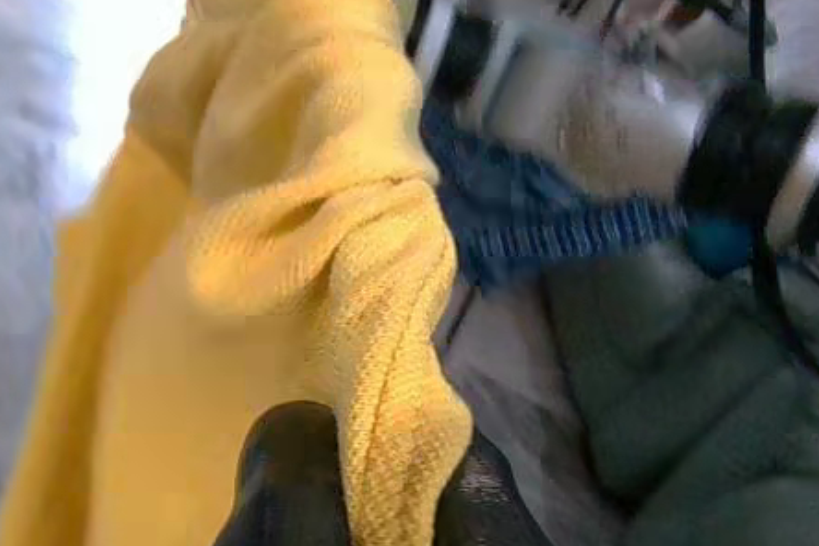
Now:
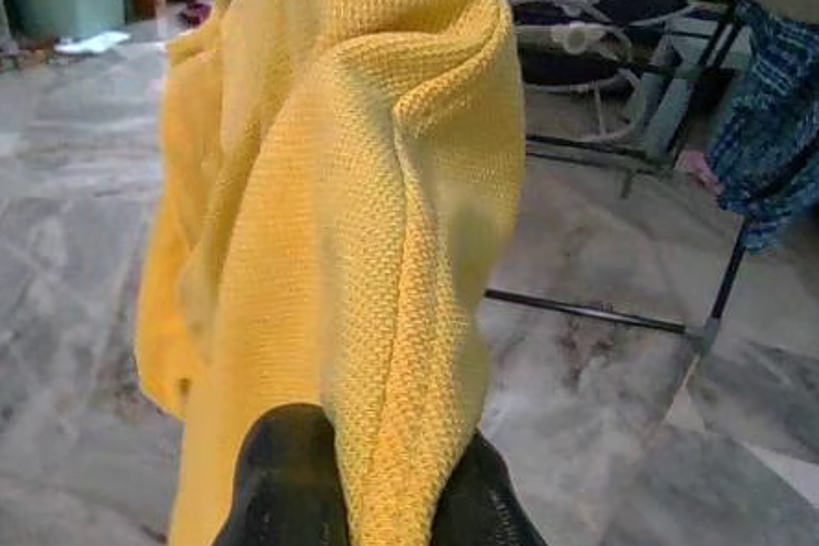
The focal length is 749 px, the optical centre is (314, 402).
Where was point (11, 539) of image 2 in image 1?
out of view
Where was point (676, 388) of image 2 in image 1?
hidden
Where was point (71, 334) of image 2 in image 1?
out of view
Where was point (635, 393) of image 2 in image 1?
hidden
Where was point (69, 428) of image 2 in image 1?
out of view
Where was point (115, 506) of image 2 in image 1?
out of view
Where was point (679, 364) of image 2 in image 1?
hidden
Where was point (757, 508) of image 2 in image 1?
hidden
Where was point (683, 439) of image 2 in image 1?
hidden
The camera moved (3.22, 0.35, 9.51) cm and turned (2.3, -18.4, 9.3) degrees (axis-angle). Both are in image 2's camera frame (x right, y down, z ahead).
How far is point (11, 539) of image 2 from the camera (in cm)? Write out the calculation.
Same point in image 1: out of view, so can't triangulate
Estimated depth ≈ 96.1 cm
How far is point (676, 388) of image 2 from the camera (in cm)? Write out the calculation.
Same point in image 1: hidden, so can't triangulate
Estimated depth ≈ 128.7 cm
